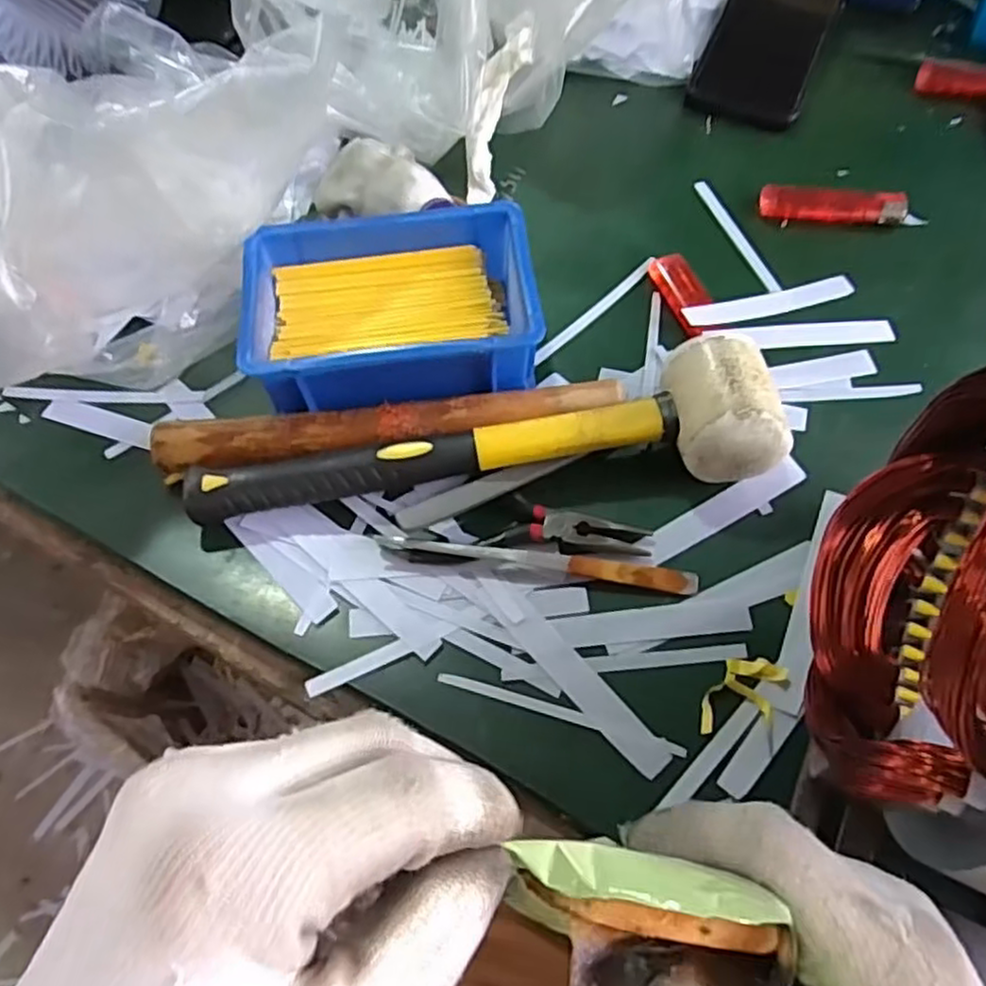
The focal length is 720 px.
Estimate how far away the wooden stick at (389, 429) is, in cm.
36.3
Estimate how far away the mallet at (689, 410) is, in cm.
34.6
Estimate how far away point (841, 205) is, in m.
0.430
